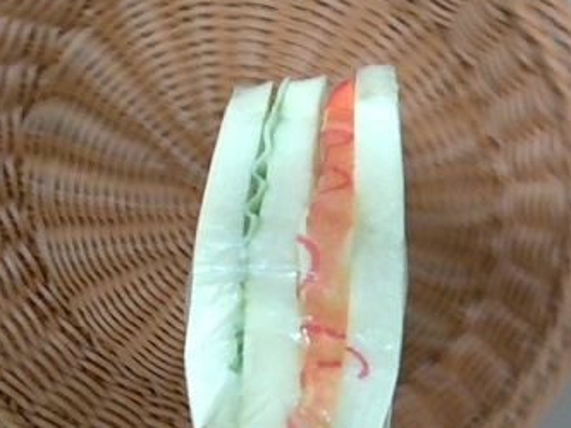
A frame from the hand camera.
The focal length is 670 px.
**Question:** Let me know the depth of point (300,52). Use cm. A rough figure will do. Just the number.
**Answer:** 29

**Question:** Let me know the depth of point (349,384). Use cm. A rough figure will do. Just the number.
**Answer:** 13

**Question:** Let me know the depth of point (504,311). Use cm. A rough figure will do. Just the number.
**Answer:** 27

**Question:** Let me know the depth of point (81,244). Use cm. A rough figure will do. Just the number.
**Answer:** 32

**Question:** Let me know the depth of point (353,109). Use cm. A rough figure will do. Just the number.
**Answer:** 17

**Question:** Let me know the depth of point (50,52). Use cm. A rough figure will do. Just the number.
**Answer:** 30

